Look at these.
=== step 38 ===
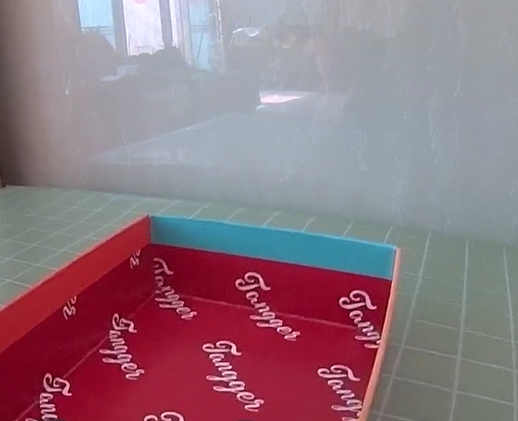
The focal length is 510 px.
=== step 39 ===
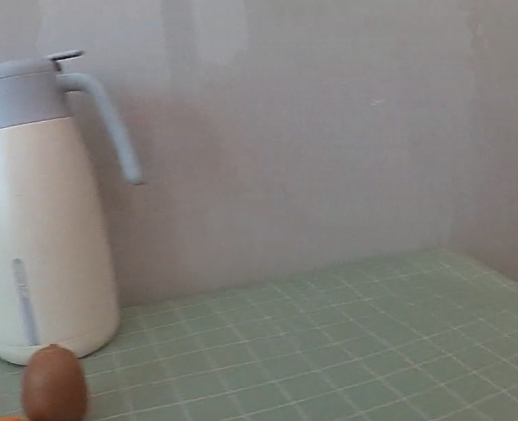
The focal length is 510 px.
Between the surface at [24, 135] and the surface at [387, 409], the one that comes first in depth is the surface at [387, 409].
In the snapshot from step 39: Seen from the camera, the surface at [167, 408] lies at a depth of 33.9 cm.
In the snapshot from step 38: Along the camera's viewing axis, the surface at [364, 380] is 26.3 cm out.
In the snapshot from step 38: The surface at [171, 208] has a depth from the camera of 51.9 cm.
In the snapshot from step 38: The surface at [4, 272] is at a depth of 38.4 cm.
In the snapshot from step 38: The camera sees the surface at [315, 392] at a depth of 25.2 cm.
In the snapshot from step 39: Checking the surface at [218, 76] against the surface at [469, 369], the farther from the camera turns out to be the surface at [218, 76].
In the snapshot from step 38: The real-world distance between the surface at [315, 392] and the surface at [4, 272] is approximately 27.5 cm.
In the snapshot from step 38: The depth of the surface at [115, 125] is 61.3 cm.
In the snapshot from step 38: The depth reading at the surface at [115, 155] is 62.3 cm.
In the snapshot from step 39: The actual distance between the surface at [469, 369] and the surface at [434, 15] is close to 48.4 cm.
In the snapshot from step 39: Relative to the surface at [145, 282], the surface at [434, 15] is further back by 10.1 cm.
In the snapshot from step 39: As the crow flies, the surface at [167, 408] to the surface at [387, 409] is 15.5 cm.
